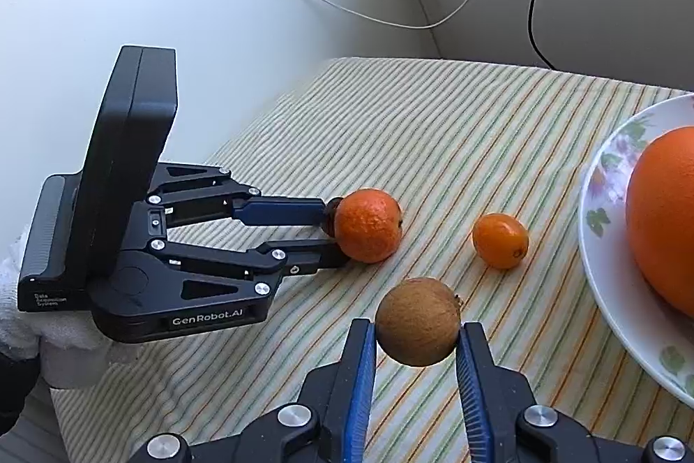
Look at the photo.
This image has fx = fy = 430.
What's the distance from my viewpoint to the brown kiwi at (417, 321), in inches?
around 4.5 inches
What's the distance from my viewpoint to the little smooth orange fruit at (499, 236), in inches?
around 7.5 inches
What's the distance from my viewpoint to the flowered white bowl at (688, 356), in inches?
around 4.6 inches
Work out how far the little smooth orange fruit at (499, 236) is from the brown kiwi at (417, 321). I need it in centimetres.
around 8.8 centimetres
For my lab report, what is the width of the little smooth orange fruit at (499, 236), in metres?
around 0.026 metres
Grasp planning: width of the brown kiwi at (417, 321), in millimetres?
around 24 millimetres
